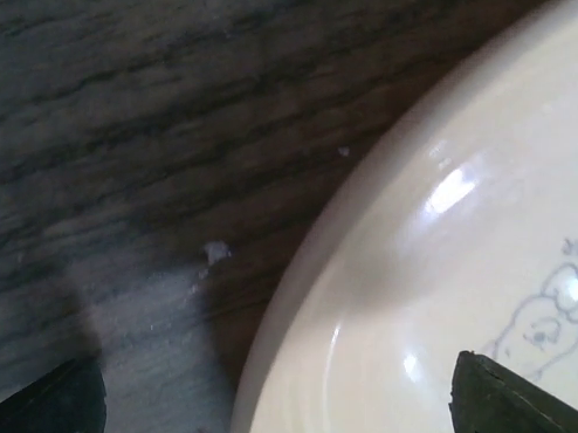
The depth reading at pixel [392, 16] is 84 mm.
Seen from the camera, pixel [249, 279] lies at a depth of 100 mm.
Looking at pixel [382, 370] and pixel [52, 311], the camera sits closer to pixel [52, 311].
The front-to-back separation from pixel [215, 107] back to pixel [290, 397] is 27 mm.
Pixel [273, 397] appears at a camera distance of 105 mm.
